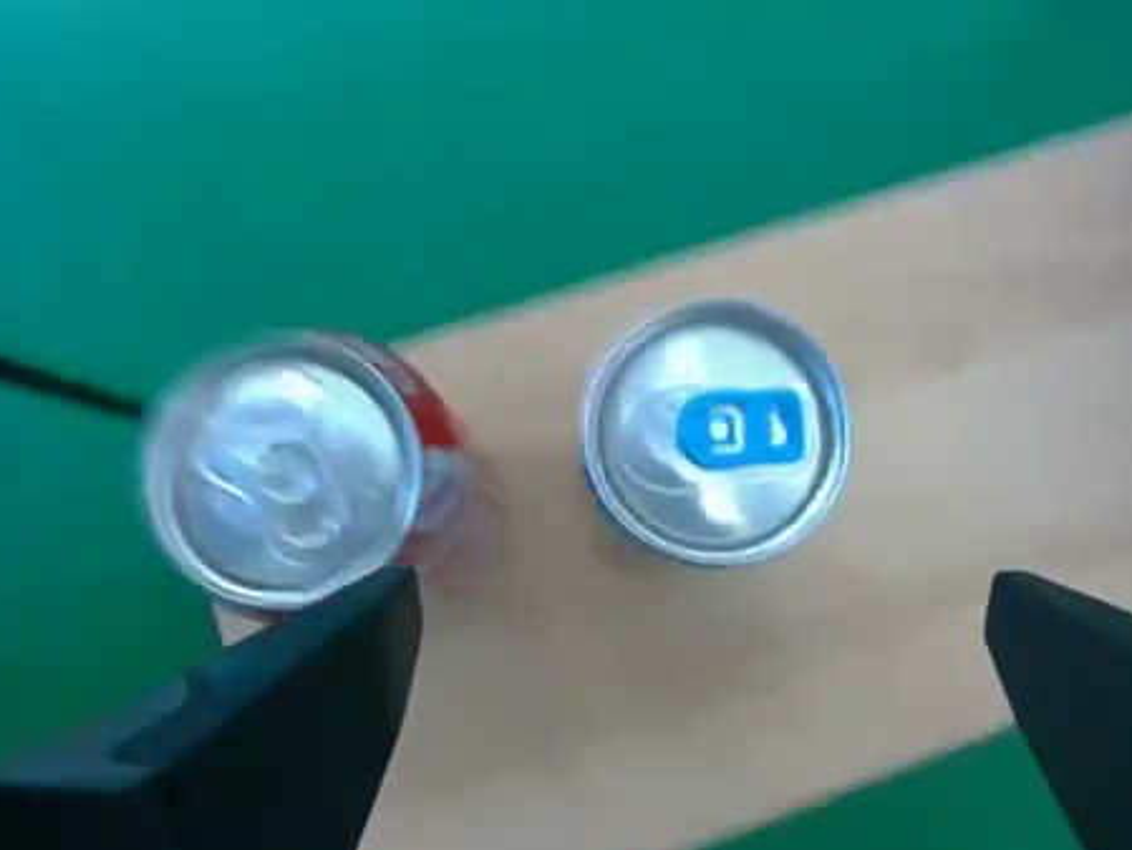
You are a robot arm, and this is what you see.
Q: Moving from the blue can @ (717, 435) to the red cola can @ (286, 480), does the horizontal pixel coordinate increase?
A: no
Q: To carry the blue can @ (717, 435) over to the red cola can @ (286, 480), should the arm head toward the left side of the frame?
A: yes
